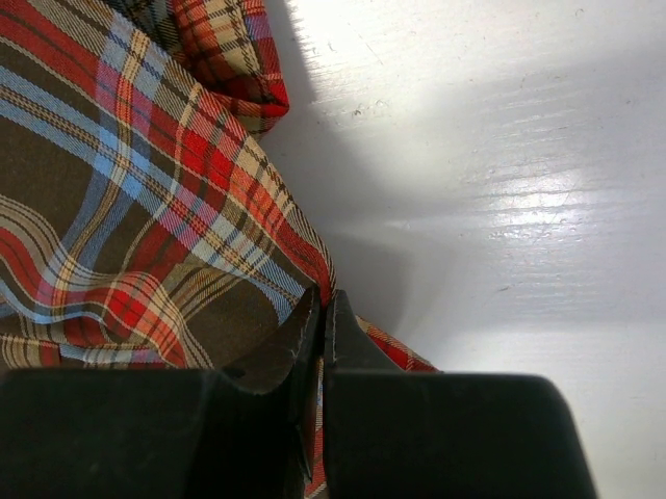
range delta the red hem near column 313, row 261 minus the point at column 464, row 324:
-40 mm.
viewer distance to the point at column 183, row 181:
152 mm.
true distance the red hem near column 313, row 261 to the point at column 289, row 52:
75 mm.
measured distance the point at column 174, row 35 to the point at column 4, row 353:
201 mm.
